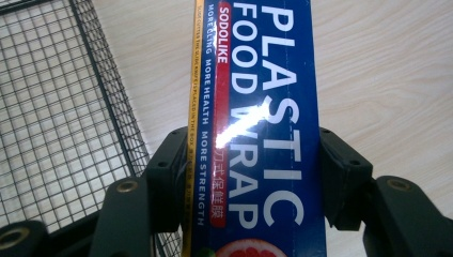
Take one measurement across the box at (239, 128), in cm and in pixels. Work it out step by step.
Physical size ≈ 5.0 cm
Opposite edges: (188, 128), (317, 128)
Size in pixels = 317 - 188 = 129 px
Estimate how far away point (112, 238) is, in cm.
5.0
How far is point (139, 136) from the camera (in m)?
0.242
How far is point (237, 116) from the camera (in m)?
0.087
